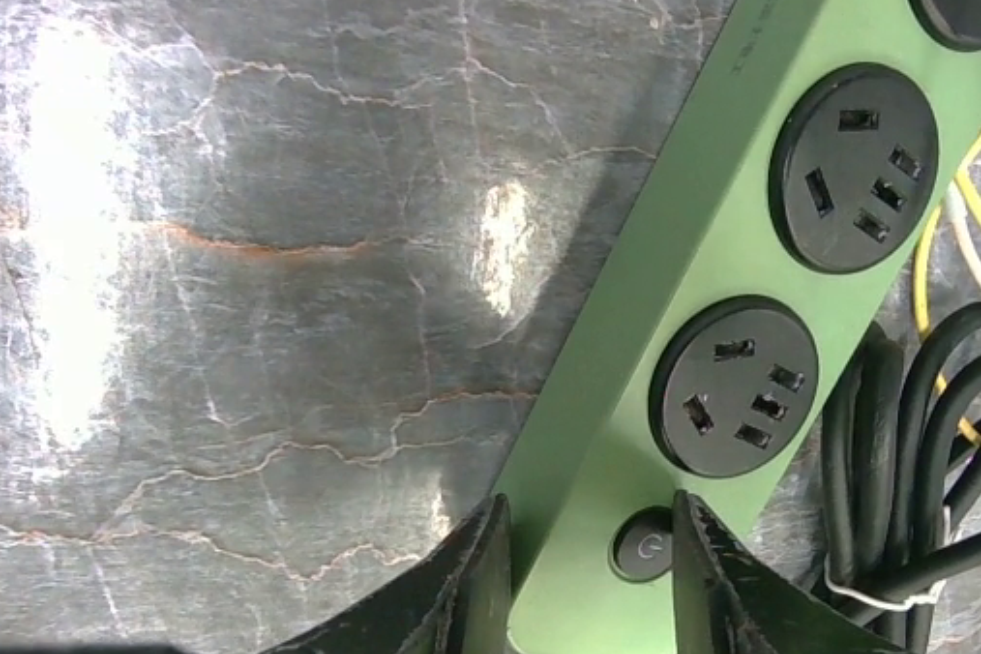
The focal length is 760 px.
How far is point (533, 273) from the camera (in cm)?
15.1
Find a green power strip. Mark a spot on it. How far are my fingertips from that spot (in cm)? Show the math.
Where the fingertips would meet: pixel (592, 515), depth ~ 14.9 cm
Green power strip: pixel (699, 244), depth ~ 13.0 cm
Forward = object depth - fingertip depth = 13.0 - 14.9 = -1.9 cm
Right of the fingertips ~ 1.9 cm
Down from the fingertips ~ -4.9 cm
Distance = sqrt(forward**2 + right**2 + down**2) = sqrt((-1.9)**2 + 1.9**2 + (-4.9)**2) = 5.6 cm
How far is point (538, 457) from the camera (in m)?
0.15
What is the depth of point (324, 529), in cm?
15.5
